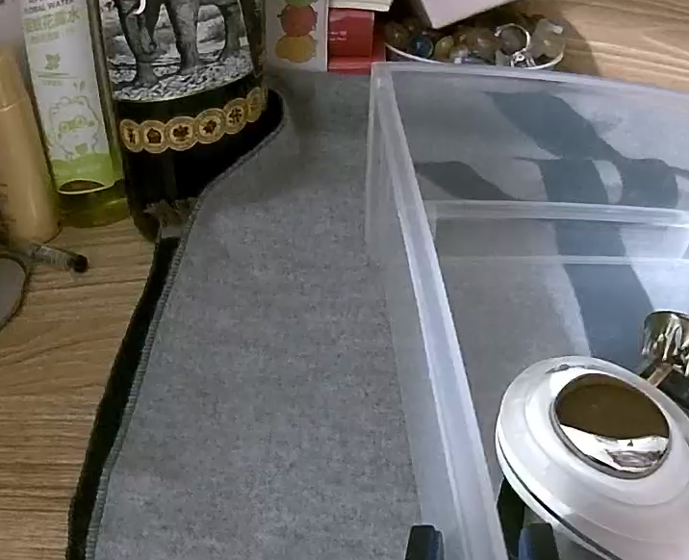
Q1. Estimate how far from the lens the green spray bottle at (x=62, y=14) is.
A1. Somewhere near 217 millimeters.

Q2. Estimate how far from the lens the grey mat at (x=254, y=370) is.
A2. Somewhere near 193 millimeters.

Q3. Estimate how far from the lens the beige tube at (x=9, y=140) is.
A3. Somewhere near 243 millimeters.

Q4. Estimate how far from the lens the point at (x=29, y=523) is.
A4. Somewhere near 165 millimeters.

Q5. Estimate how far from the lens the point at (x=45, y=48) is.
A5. Somewhere near 227 millimeters.

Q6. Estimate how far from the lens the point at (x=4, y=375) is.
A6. Somewhere near 215 millimeters.

